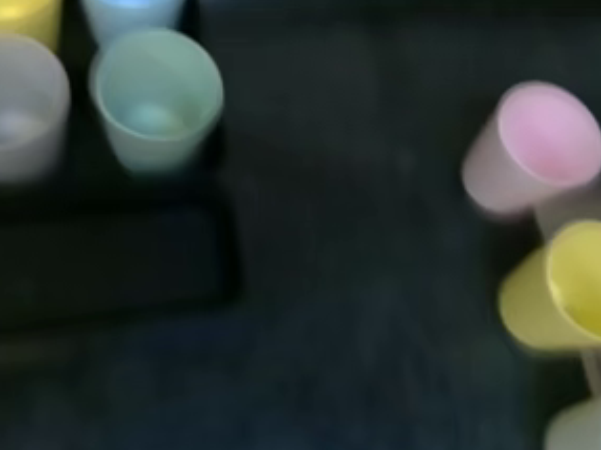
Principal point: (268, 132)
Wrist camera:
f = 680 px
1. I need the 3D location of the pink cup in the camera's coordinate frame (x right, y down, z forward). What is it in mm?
[194, 13, 488]
